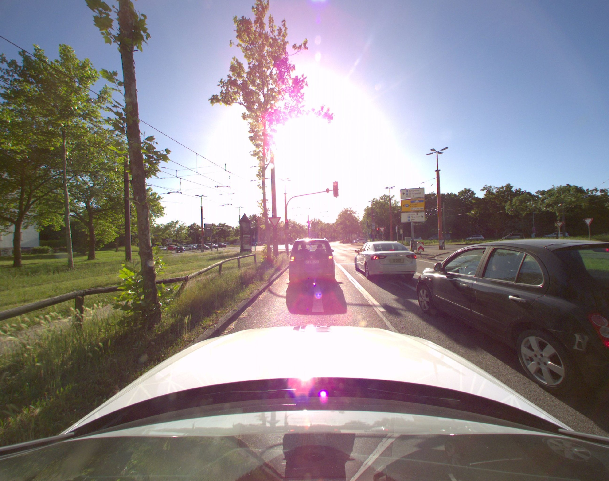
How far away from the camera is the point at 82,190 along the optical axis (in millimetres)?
28418

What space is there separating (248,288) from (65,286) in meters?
6.56

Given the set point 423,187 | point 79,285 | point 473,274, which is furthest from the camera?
point 423,187

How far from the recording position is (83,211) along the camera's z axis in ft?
89.3

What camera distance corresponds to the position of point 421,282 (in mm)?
5118

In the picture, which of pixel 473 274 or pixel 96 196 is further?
pixel 96 196

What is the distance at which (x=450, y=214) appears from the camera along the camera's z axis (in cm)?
5937

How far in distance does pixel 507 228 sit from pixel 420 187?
54509 millimetres

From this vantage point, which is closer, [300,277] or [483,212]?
[300,277]

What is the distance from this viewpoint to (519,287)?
2614 mm

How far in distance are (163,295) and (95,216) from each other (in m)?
37.6

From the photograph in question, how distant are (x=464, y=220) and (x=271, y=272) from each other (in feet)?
211

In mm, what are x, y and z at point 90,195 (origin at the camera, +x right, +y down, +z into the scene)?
(-23525, -4666, 24591)

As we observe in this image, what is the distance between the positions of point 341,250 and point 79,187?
105 feet

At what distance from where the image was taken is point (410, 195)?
72.5 ft

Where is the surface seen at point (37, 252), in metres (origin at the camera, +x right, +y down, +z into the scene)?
(-42.23, 2.00, 35.53)

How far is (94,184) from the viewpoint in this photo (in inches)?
1073

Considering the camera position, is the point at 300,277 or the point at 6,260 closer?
the point at 300,277

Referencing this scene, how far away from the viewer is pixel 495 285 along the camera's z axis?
287 cm

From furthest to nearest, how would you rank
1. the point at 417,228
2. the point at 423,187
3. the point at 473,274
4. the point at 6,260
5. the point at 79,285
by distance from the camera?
the point at 417,228
the point at 6,260
the point at 423,187
the point at 79,285
the point at 473,274

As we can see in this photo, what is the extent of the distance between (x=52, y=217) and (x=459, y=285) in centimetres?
4335

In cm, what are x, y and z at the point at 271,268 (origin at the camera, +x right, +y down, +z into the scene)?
(-189, 144, 1143)

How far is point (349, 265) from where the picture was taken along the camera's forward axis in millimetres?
13685
